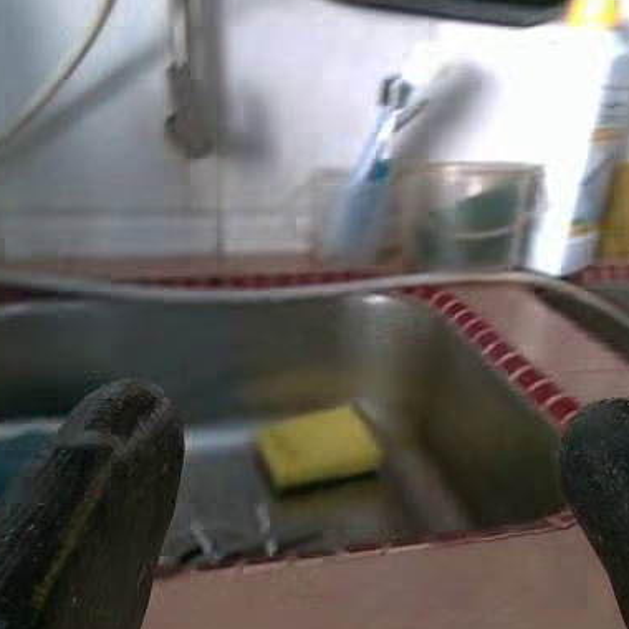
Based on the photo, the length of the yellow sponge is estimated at 9.7 centimetres.
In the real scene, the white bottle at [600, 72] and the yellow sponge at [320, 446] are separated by 38.0 centimetres, point to point.
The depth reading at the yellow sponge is 57.5 centimetres.
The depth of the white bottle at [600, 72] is 53.0 centimetres.
